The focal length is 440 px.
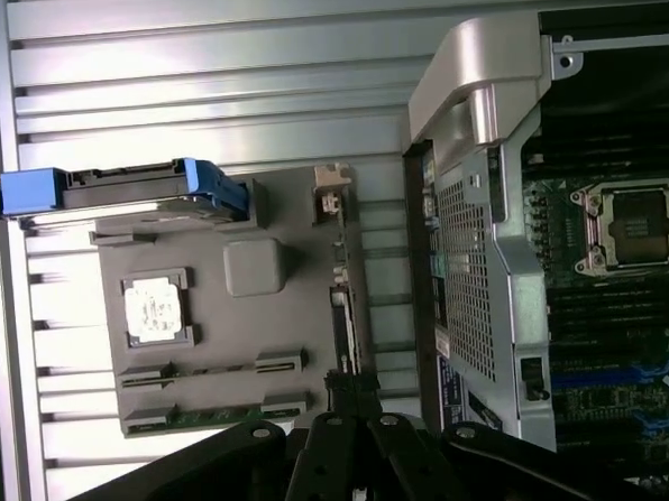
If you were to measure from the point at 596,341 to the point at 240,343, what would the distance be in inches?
11.28

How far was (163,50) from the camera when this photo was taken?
1.208 feet

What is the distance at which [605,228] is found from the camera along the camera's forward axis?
351 mm

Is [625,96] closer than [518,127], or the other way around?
[518,127]

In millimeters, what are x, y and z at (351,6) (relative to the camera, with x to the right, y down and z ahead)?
(14, -203, 368)

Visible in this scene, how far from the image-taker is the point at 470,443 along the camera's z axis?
3.87 inches

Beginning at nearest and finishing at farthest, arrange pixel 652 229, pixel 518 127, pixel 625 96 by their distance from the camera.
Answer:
1. pixel 518 127
2. pixel 625 96
3. pixel 652 229

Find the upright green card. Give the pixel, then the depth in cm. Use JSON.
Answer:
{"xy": [344, 317], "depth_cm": 28.8}

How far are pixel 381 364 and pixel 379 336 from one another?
2.3 cm

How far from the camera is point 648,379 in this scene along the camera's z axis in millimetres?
348

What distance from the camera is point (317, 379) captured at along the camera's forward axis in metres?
0.358

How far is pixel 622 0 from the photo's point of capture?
1.190 ft

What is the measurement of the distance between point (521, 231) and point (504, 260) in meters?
0.021

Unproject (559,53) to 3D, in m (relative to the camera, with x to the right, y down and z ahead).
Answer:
(0.104, -0.091, 0.205)

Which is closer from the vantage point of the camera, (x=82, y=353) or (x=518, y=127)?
(x=518, y=127)

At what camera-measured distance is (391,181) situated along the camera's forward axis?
36.9 centimetres

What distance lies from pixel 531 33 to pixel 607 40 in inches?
1.44

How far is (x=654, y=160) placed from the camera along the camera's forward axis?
0.354 meters
